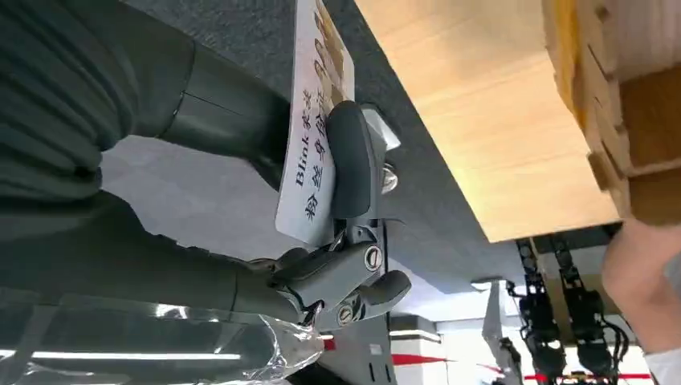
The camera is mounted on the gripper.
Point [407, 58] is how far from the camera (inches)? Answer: 10.0in.
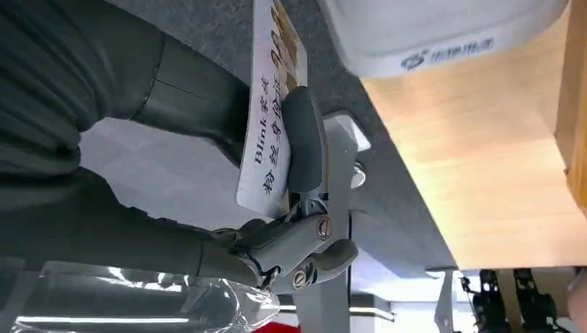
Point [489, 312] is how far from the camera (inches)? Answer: 66.4in.
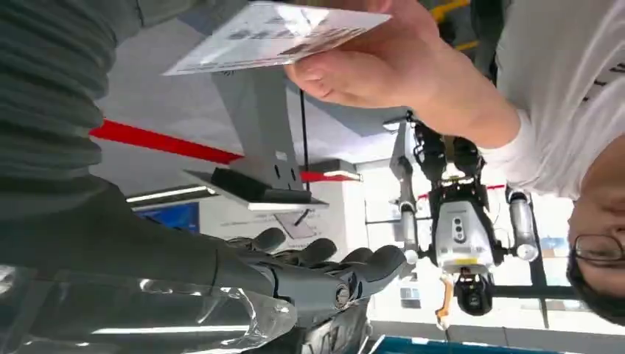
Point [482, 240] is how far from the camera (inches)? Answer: 64.2in.
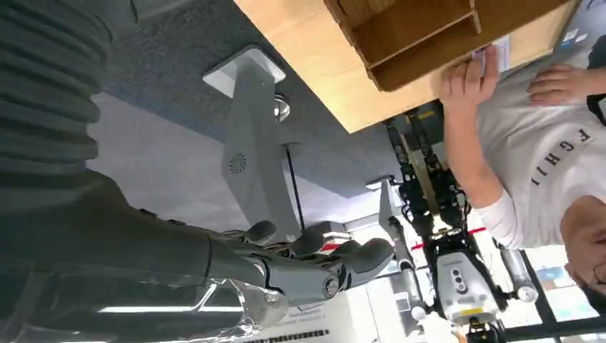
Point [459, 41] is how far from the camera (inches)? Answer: 11.1in.
